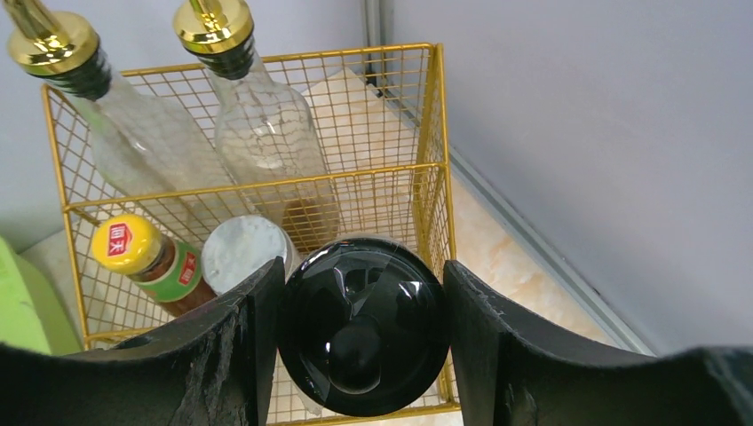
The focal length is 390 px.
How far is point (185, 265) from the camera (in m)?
0.25
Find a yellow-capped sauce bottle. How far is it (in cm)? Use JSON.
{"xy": [141, 256], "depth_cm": 20.8}
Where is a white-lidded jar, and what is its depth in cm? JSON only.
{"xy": [245, 253], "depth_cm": 24.5}
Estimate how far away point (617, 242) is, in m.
0.38
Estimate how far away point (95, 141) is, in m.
0.22
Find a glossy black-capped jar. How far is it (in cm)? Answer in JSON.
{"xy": [364, 338], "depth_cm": 12.1}
